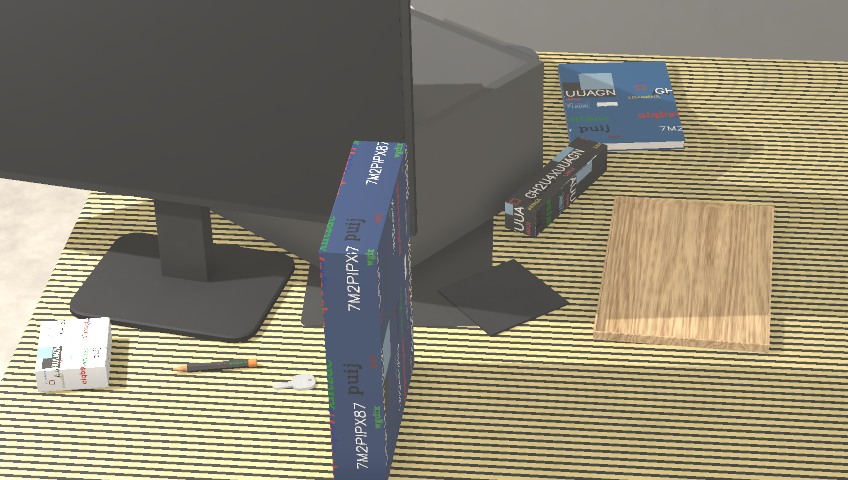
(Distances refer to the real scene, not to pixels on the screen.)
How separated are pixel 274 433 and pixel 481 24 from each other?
2.961 ft

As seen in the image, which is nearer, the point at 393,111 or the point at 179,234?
the point at 393,111

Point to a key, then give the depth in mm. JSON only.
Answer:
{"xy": [298, 383], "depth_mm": 2090}

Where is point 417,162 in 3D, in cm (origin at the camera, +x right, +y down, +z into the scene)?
(-0.7, -8.6, 220.6)

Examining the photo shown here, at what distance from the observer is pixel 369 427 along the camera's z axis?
6.293 feet

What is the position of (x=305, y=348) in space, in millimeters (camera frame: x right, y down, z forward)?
(-127, 117, 2147)

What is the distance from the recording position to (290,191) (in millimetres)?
2123

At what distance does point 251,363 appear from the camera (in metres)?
2.115

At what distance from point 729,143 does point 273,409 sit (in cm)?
74.3

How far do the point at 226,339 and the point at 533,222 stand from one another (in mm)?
393

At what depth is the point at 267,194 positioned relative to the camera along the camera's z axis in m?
2.134

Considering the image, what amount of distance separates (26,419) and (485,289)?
1.717 ft

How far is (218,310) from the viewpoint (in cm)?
219.2

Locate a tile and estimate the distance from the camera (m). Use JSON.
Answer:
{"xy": [502, 297], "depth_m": 2.212}

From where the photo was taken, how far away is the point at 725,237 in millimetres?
2302

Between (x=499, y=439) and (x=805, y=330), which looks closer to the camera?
(x=499, y=439)

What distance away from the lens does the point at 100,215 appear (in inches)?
93.65

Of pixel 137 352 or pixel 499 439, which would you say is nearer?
pixel 499 439

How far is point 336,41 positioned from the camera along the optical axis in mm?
2005
